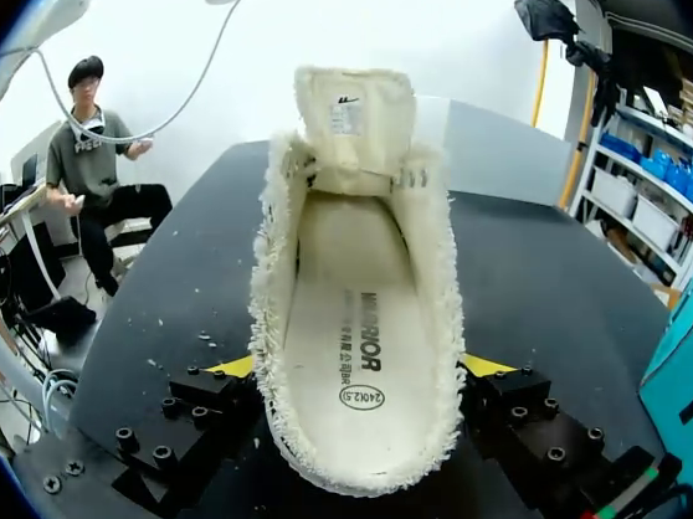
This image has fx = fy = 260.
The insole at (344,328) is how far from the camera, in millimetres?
~116 mm.
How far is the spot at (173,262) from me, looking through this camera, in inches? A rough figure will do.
~7 in.
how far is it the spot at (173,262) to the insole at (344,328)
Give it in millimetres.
~168 mm.
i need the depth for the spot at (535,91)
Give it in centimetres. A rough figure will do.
~128 cm.
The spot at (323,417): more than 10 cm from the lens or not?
No.
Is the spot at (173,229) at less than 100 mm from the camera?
No.
